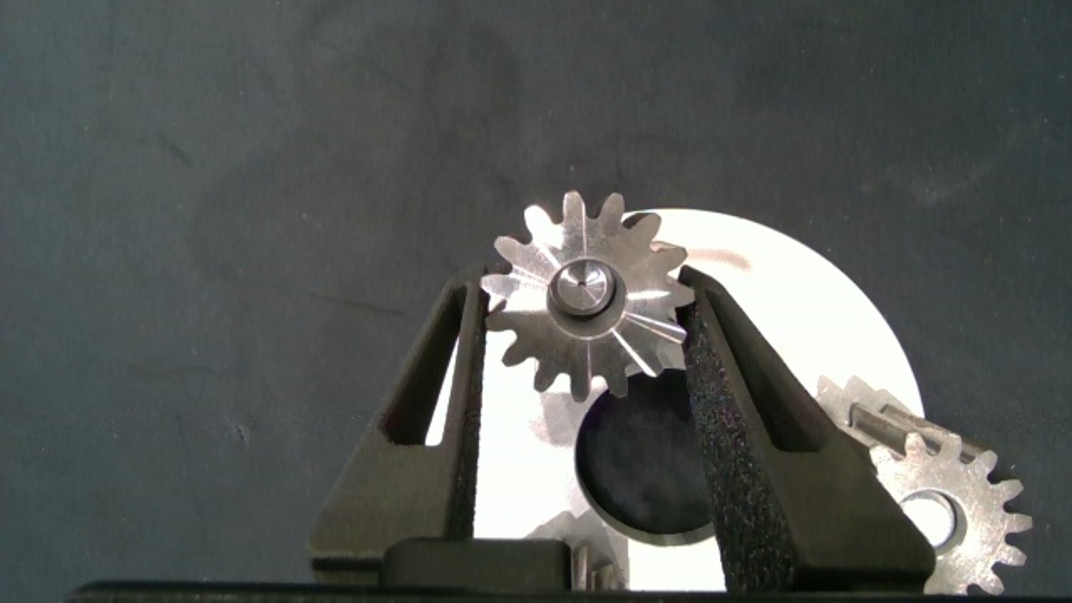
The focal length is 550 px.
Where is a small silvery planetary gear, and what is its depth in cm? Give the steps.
Position in the image: (590, 292)
Edge pixels: (571, 192), (601, 376)
Span in the image = sqrt((601 - 571)**2 + (376 - 192)**2) = 186 px
Actual span ~ 3.7 cm
Distance from the camera = focal length * actual span / span in the image = 550 * 3.7 / 186 = 10.9 cm
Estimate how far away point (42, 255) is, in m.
0.175
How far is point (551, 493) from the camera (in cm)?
15.6
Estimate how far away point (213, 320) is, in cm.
17.0
